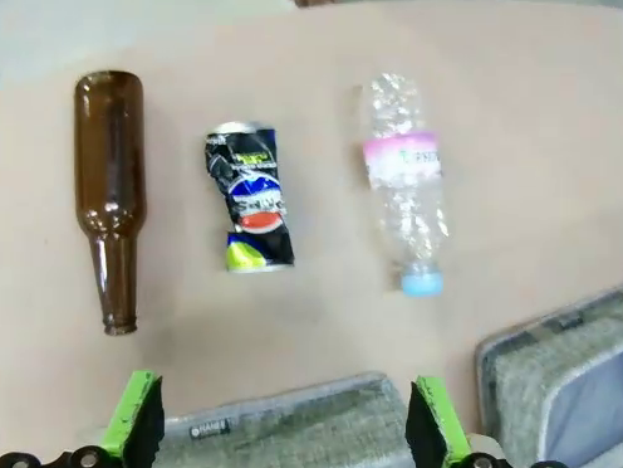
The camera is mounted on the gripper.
narrower than 3 centimetres, the brown bottle? Return a boolean.

False

Guess how far the brown bottle is from the lens. [cm] Spell it out.

Thirty-one centimetres.

